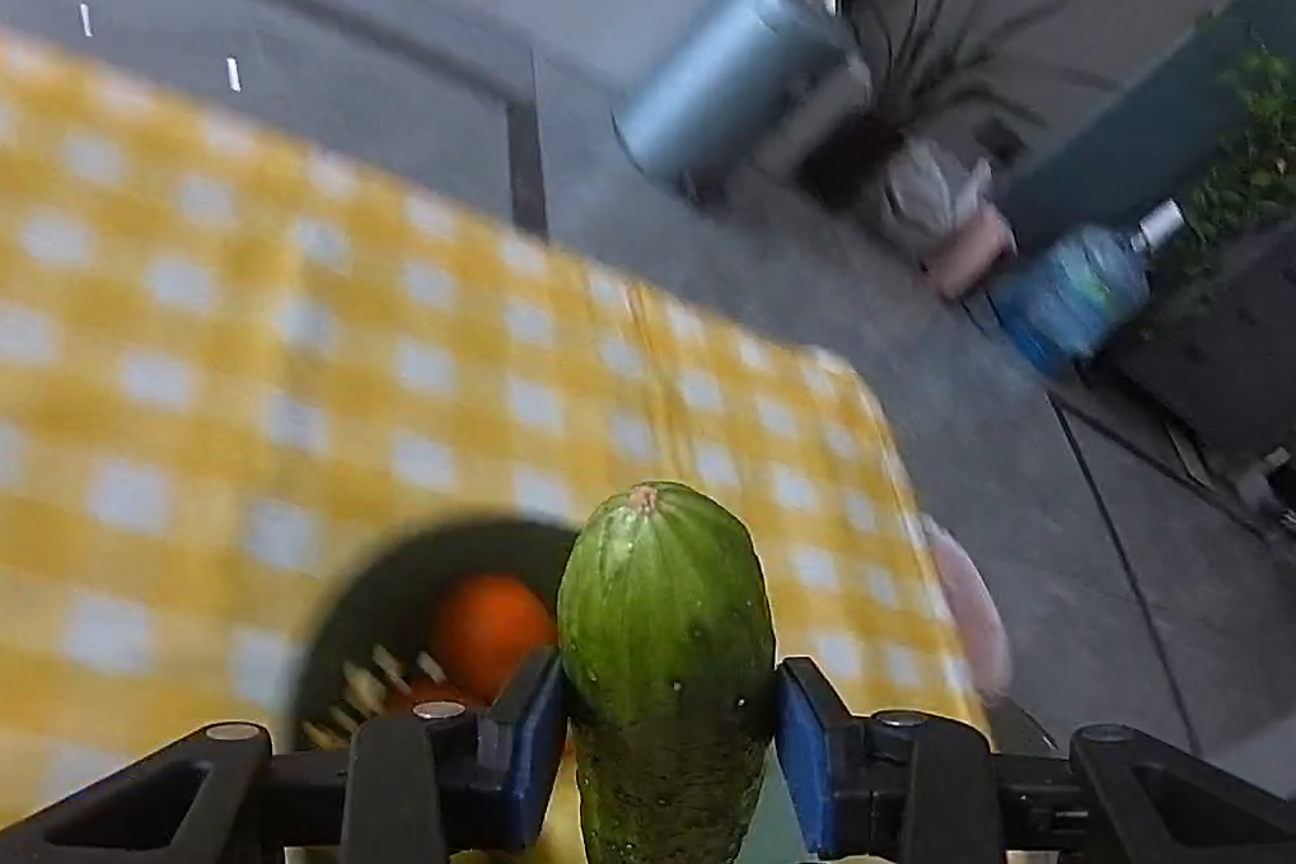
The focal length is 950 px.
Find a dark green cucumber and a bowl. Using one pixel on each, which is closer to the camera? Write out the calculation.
Dark green cucumber: pixel (669, 694), depth ~ 12.6 cm
Bowl: pixel (370, 605), depth ~ 27.5 cm
Depths: 12.6 < 27.5
Closer: dark green cucumber
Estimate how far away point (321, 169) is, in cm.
45.8
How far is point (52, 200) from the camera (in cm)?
33.6
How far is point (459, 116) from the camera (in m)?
1.328
